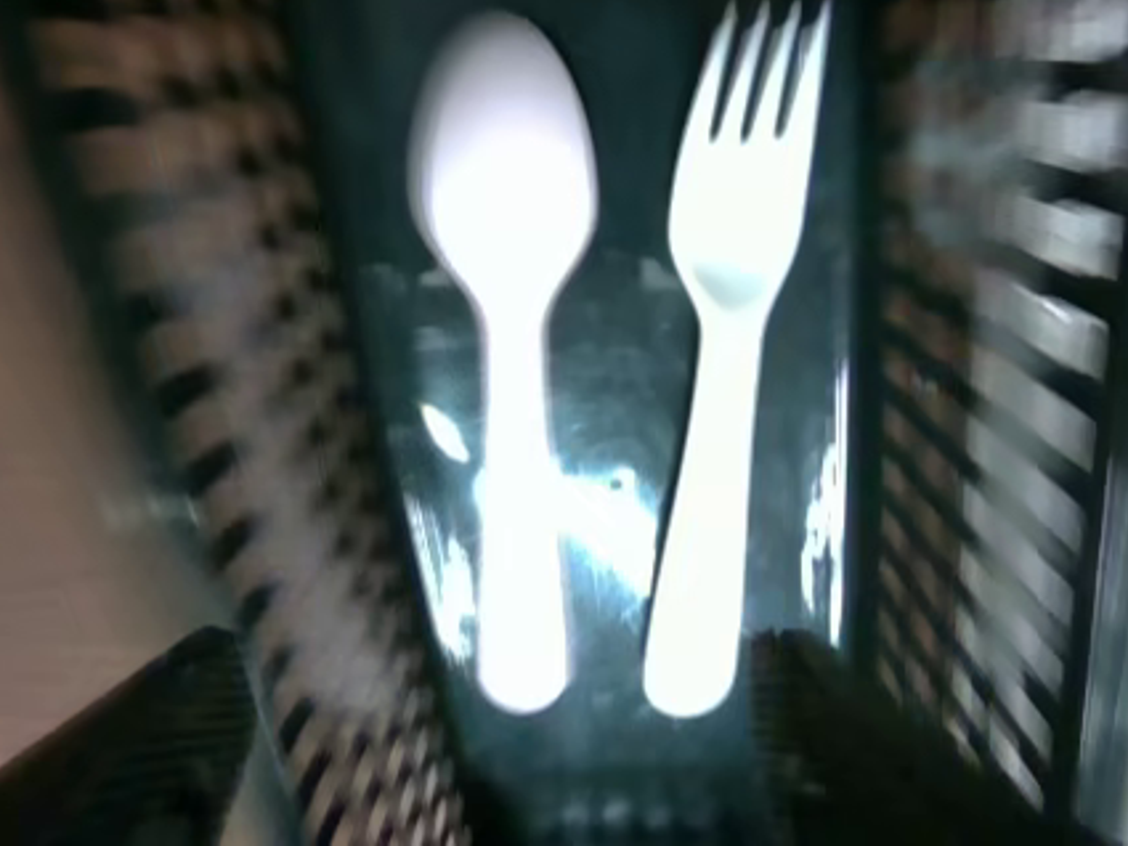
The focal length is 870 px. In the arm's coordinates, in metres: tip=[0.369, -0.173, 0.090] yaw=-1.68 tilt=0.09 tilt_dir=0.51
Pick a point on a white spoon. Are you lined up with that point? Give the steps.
White spoon: pixel (500, 144)
Where the gripper would land: (511, 366)
Offset right in the image ≈ -0.003 m
Offset up in the image ≈ 0.046 m
Image right, in the arm's axes = (cos(yaw), sin(yaw)) = (cos(-1.68), sin(-1.68)) = (-0.109, -0.994)
Image up, in the arm's axes = (-sin(yaw), cos(yaw)) = (0.994, -0.109)
Move = offset right · image right + offset up · image up = -0.003 · (-0.109, -0.994) + 0.046 · (0.994, -0.109) = (0.046, -0.002) m
Target = tip + move = (0.369, -0.173) + (0.046, -0.002) = (0.415, -0.175) m
Distance to move = √(0.046² + (-0.002)²) = 0.046 m
Lined up (within 0.02 m)? 0.046 ≥ 0.02, so no
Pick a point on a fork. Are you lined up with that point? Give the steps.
Fork: pixel (741, 171)
Where the gripper would land: (511, 366)
Offset right in the image ≈ 0.043 m
Offset up in the image ≈ 0.042 m
Image right, in the arm's axes = (cos(yaw), sin(yaw)) = (cos(-1.68), sin(-1.68)) = (-0.109, -0.994)
Image up, in the arm's axes = (-sin(yaw), cos(yaw)) = (0.994, -0.109)
Move = offset right · image right + offset up · image up = 0.043 · (-0.109, -0.994) + 0.042 · (0.994, -0.109) = (0.037, -0.047) m
Target = tip + move = (0.369, -0.173) + (0.037, -0.047) = (0.406, -0.220) m
Distance to move = √(0.037² + (-0.047)²) = 0.060 m
Lined up (within 0.02 m)? 0.060 ≥ 0.02, so no
